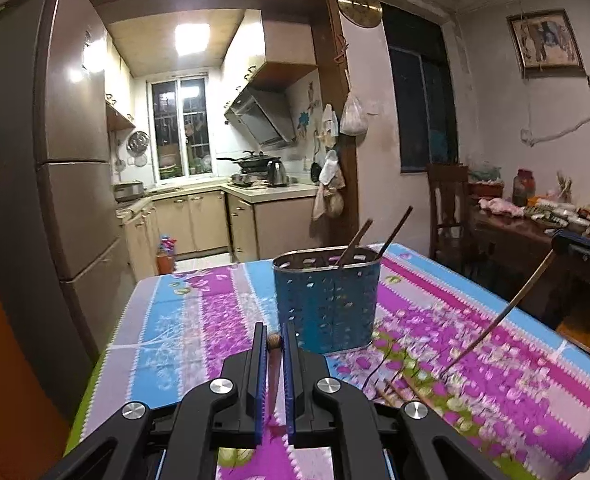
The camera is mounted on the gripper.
How far is the fridge seen at <74, 198> away from the wooden chair seen at <448, 212>? Report lengths in meters. Reply in plain English.
Around 2.24 m, point to point.

the camera and the fridge seen at <74, 198> more than 2 m apart? Return a boolean.
false

Compute the depth of the blue perforated utensil holder seen at <327, 305> in camera coordinates. Report lengths in meters. Reply in plain English.
The depth is 0.37 m.

How much larger is the depth of the surface at <164, 186> than that of the surface at <97, 168>? Report lengths in meters. Reply in plain English.
The gap is 2.28 m.

Who is nearer to the camera, the surface at <444, 249> or the surface at <225, 260>? Reply in plain English.
The surface at <444, 249> is nearer the lens.

From where this photo was taken, how far away is the wooden chair seen at <448, 212>? Report lengths in meters. Reply in plain English.
About 1.95 m.

